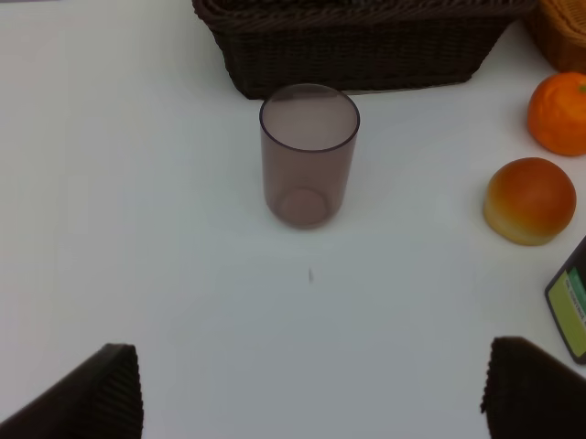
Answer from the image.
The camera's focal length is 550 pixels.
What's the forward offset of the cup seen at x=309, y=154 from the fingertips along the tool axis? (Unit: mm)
239

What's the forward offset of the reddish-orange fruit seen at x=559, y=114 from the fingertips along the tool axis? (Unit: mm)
365

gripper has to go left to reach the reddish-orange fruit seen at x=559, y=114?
no

